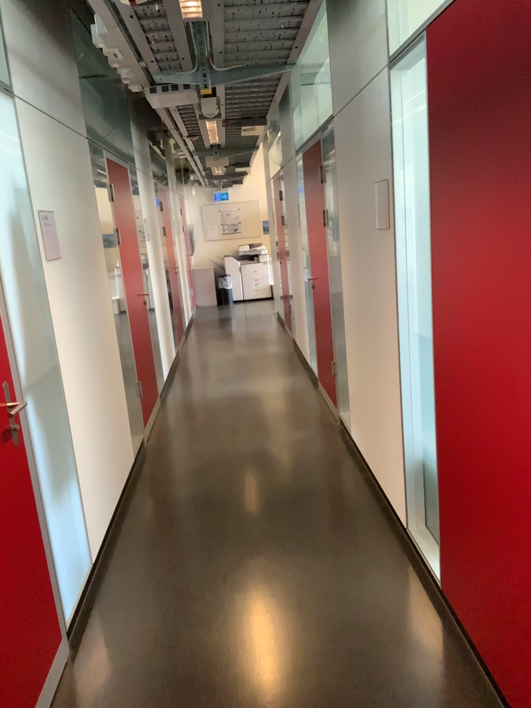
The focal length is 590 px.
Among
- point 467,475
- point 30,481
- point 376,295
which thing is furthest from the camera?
point 376,295

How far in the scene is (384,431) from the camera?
3127 millimetres

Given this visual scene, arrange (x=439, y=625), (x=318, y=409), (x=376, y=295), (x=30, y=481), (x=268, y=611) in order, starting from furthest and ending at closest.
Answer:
(x=318, y=409), (x=376, y=295), (x=268, y=611), (x=439, y=625), (x=30, y=481)

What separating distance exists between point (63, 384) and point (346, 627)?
5.00 feet

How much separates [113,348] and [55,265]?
117cm

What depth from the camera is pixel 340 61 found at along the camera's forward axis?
287 cm

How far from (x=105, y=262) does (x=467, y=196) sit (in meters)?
2.61

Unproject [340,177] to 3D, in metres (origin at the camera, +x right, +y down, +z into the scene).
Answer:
(0.42, -0.94, 3.27)

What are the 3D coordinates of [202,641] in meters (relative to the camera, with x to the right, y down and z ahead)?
(-0.24, 1.15, 2.31)

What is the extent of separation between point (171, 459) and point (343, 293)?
65.9 inches

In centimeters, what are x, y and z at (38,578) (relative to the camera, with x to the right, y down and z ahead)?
(-79, 81, 206)

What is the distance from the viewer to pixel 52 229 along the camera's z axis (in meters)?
2.67

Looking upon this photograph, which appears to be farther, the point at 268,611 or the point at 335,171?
the point at 335,171

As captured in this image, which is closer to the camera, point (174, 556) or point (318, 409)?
point (174, 556)

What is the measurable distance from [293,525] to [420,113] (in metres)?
2.06

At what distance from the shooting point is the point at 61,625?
7.41 feet

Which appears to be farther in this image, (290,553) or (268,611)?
(290,553)

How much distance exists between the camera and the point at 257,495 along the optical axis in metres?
3.48

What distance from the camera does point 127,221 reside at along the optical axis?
16.2ft

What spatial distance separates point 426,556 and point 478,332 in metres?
1.18

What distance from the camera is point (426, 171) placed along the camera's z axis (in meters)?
2.11

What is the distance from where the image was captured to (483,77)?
1.52 m

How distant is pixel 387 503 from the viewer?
3.19m
